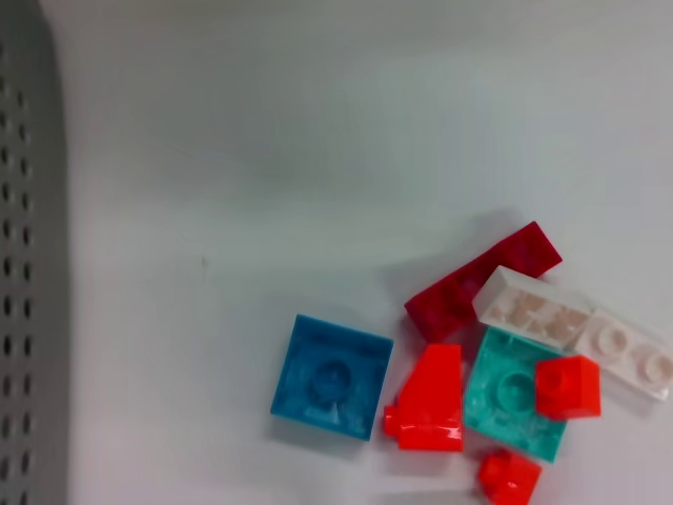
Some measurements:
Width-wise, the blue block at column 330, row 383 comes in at 31 millimeters.
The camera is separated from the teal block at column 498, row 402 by 194 millimeters.
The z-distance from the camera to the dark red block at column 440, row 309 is 199 millimeters.
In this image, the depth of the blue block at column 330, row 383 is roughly 199 millimeters.
